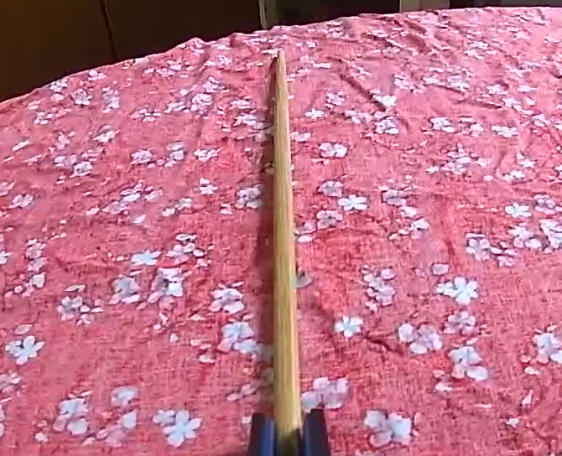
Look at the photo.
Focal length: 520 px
the spot at pixel (x=302, y=429) depth (mm): 109
est. distance the spot at pixel (x=247, y=194) to the chopstick at (x=283, y=261) (mm): 45
the chopstick at (x=283, y=261) distance from viewpoint (mm): 162
